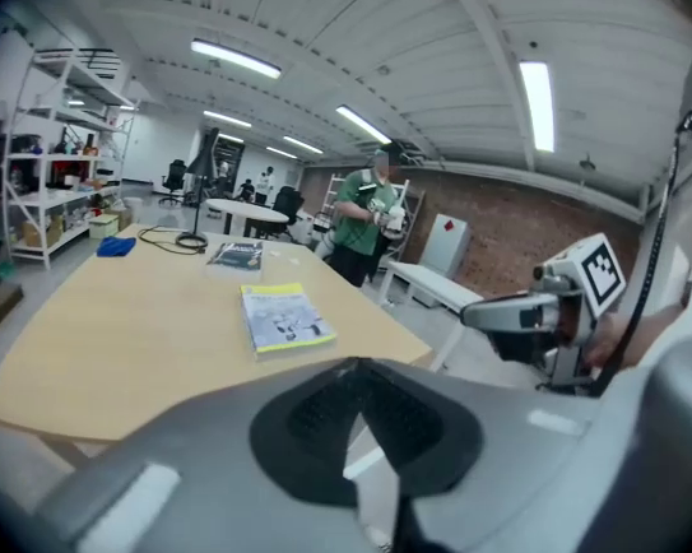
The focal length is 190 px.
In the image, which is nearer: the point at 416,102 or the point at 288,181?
the point at 416,102

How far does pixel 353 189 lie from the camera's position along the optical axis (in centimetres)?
121.9

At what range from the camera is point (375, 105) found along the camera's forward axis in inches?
86.91

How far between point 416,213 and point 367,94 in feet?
7.75

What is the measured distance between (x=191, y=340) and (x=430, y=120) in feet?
11.64

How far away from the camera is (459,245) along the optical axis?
8.528 feet

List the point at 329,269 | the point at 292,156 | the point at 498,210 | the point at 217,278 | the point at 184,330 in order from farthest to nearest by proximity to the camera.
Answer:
the point at 292,156
the point at 498,210
the point at 329,269
the point at 217,278
the point at 184,330

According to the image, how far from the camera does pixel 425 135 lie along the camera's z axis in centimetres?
280.5

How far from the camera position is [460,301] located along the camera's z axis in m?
1.20

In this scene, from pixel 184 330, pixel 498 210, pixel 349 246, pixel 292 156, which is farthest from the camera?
pixel 292 156

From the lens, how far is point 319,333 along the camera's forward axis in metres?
0.46

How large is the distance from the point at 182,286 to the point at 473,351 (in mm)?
2798

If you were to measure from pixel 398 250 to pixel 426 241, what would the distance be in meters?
0.63

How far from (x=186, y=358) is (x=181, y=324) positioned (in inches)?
3.86

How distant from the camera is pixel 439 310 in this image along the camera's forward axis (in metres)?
3.04

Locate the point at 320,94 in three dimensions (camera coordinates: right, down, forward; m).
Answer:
(-0.470, -3.045, 2.462)

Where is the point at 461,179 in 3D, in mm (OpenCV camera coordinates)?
(2152, -1803, 2977)

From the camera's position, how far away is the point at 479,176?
8.877 feet

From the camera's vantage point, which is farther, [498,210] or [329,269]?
[498,210]

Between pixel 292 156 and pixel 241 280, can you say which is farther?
pixel 292 156

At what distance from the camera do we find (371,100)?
2.14 metres

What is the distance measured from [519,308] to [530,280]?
3232 millimetres

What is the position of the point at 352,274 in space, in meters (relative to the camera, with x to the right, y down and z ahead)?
(0.049, -0.015, 1.494)
